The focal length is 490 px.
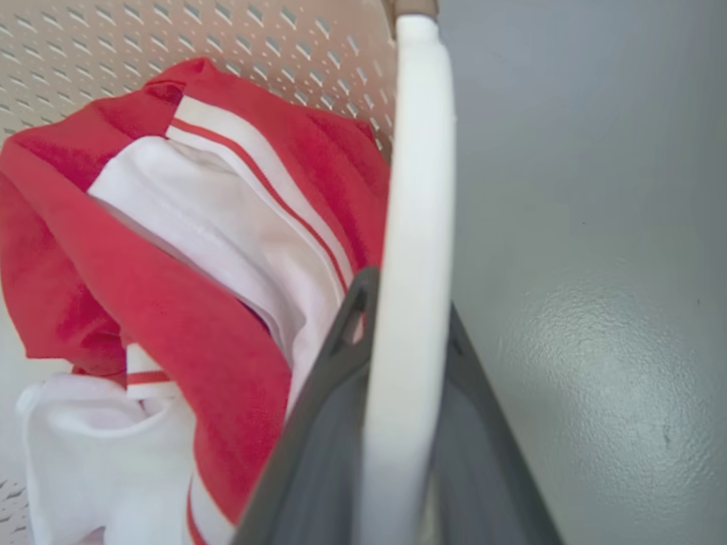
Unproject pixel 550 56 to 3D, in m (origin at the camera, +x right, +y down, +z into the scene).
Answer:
(0.095, -0.110, 0.239)

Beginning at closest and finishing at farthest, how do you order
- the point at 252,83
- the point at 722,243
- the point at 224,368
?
1. the point at 224,368
2. the point at 252,83
3. the point at 722,243

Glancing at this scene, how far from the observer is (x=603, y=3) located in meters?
0.236

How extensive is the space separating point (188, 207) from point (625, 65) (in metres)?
0.216

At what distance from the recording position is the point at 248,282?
0.151 metres

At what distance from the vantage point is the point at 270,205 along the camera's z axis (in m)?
0.156

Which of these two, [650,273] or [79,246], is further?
[650,273]

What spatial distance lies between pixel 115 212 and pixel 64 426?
0.235 feet

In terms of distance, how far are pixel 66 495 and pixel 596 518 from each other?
0.683 ft

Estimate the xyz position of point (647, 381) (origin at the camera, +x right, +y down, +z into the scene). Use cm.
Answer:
(12.5, 4.8, 21.3)

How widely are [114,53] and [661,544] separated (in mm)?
305

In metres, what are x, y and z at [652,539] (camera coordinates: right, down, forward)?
(0.123, 0.114, 0.207)

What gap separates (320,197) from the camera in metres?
0.156

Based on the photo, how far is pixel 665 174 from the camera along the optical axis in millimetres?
220

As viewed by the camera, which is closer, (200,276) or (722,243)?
(200,276)

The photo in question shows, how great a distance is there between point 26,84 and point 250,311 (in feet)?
0.523

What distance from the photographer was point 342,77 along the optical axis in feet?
0.546

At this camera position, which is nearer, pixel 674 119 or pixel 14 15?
pixel 14 15

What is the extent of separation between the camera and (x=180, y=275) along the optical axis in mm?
145

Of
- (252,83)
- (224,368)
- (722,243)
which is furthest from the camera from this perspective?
(722,243)

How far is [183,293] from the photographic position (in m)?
0.143

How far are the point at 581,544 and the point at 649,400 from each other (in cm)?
6.9

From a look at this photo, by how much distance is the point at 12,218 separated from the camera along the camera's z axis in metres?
0.185
